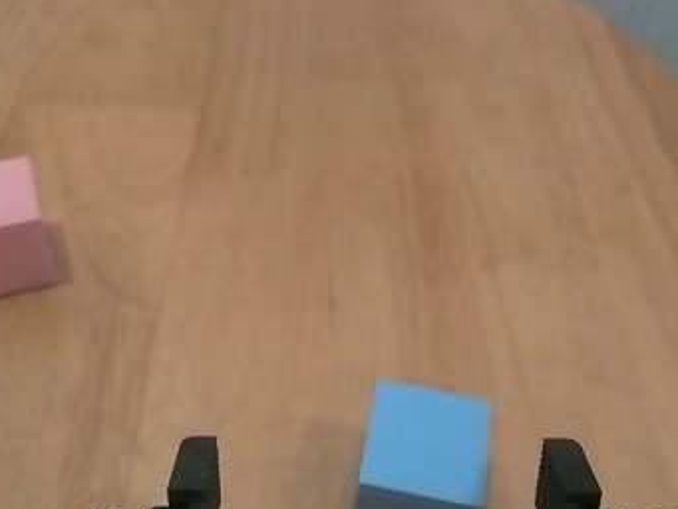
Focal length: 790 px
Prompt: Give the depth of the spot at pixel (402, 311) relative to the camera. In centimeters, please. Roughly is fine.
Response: Somewhere near 26 centimeters.

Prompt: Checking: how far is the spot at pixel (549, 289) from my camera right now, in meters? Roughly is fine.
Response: The depth is 0.27 meters.

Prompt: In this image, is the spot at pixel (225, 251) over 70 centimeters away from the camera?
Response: no

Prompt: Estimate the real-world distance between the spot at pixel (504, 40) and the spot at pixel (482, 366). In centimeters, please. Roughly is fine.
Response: 20 centimeters or so.

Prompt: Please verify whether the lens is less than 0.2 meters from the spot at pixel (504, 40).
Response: no

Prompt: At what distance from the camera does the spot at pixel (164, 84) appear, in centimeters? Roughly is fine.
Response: 34 centimeters or so.

